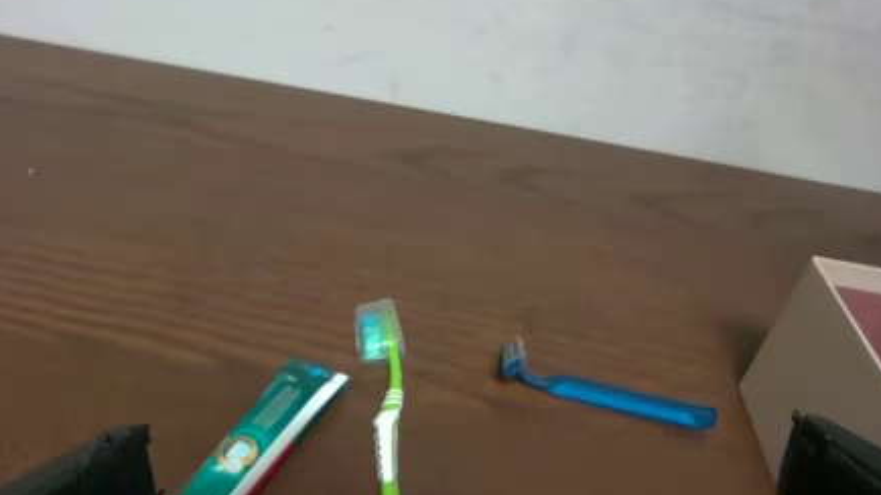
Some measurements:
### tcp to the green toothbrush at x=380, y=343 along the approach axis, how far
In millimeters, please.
199

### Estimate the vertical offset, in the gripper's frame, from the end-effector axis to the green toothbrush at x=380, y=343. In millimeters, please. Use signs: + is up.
-128

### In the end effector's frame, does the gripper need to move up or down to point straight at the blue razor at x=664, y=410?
down

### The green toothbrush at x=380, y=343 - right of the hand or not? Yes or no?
No.

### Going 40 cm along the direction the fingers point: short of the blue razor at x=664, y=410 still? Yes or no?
No.

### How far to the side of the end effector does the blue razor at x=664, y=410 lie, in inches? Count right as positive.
4.1

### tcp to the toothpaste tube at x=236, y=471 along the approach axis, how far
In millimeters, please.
112

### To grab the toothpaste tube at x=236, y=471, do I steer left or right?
left

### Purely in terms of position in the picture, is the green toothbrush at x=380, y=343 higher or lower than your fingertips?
Higher.

